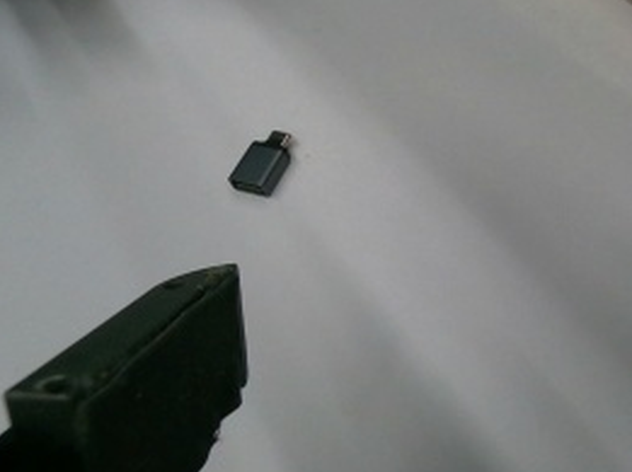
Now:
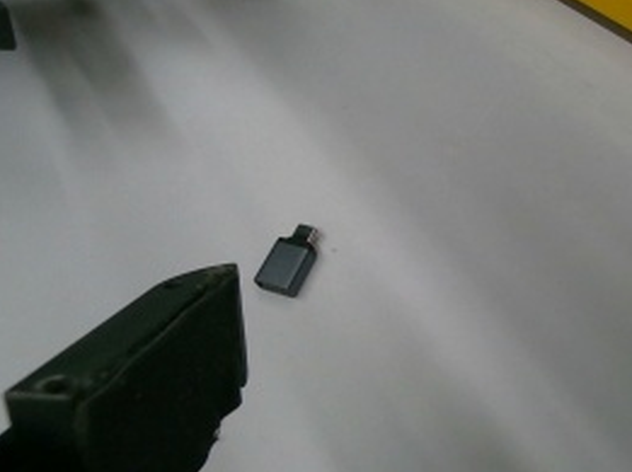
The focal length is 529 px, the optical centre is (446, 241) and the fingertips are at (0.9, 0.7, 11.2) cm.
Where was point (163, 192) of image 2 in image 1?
[137, 108]
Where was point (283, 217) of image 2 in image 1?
[257, 125]
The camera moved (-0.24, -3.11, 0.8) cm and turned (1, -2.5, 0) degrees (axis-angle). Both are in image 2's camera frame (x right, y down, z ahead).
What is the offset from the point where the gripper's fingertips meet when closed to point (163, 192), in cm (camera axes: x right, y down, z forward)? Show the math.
Match in image 1: (137, 108)
Lens distortion: small
With the camera's turn undone = (137, 108) rotated by (-1, 2.5, 0) degrees = (168, 121)
Disparity in y = 121 - 192 = -71 px
Pixels from centre = 121 - 241 = -120 px
Depth = (focal length × move down - pixels from centre × move ahead) / disparity = (529 × (-3.11) - (-120) × 0.8) / (-71) = (-1645.19 - (-96)) / (-71) = -1549.19 / (-71) = 21.8 cm
Right of the camera = (x - centre x) × depth / focal length = (163 - 446) × 21.8 / 529 = -11.7 cm
Down from the camera = (y - centre y) × depth / focal length = (192 - 241) × 21.8 / 529 = -2.0 cm
From the fingertips = (right, down, depth) - fingertips = (-11.7, -2.0, 21.8) - (0.9, 0.7, 11.2) = (-12.6, -2.7, 10.6) cm
If I closed now, would that point be between the fingertips? no
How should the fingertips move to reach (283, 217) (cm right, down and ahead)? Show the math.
Match in image 1: (257, 125)
Lens distortion: small
With the camera's turn undone = (257, 125) rotated by (-1, 2.5, 0) degrees = (283, 136)
Disparity in y = 136 - 217 = -81 px
Pixels from centre = 136 - 241 = -105 px
Depth = (focal length × move down - pixels from centre × move ahead) / disparity = (529 × (-3.11) - (-105) × 0.8) / (-81) = (-1645.19 - (-84)) / (-81) = -1561.19 / (-81) = 19.3 cm
Right of the camera = (x - centre x) × depth / focal length = (283 - 446) × 19.3 / 529 = -5.9 cm
Down from the camera = (y - centre y) × depth / focal length = (217 - 241) × 19.3 / 529 = -0.9 cm
From the fingertips = (right, down, depth) - fingertips = (-5.9, -0.9, 19.3) - (0.9, 0.7, 11.2) = (-6.8, -1.6, 8.1) cm
If I closed now, would that point be between the fingertips? no
